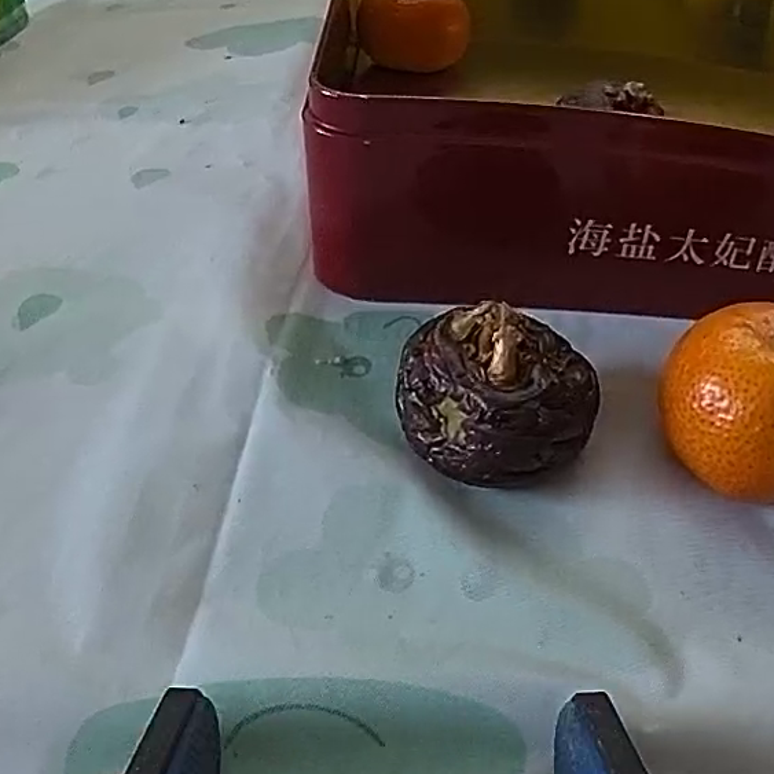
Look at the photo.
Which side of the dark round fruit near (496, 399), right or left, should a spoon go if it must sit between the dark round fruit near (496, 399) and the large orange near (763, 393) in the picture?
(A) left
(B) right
B
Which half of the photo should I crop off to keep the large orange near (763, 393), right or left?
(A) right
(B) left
B
